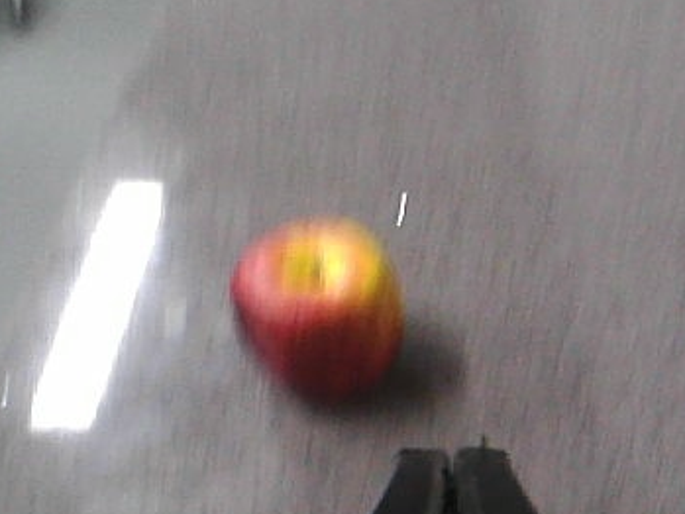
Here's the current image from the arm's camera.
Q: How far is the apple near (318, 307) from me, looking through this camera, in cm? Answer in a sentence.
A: The estimated depth of the apple near (318, 307) from the camera is 39.6 cm.
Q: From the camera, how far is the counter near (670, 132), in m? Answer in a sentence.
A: The estimated depth of the counter near (670, 132) from the camera is 0.599 m.
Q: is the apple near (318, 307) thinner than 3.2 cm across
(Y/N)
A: N
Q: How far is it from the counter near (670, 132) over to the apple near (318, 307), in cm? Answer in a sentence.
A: The actual distance between the counter near (670, 132) and the apple near (318, 307) is close to 29.5 cm.
